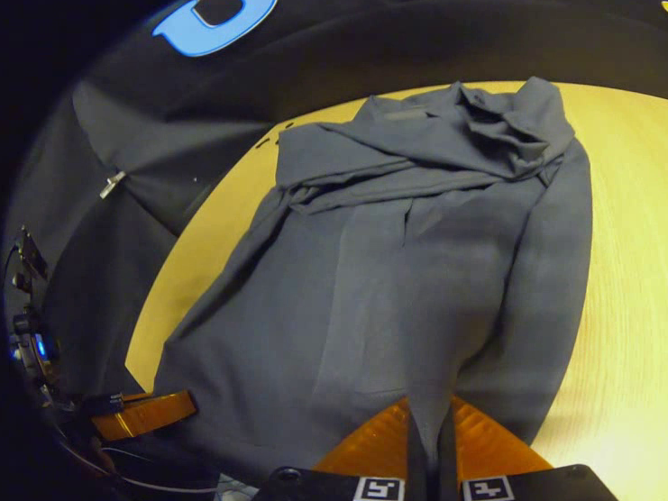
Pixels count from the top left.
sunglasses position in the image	No sunglasses in this image
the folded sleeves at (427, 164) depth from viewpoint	30.4 centimetres
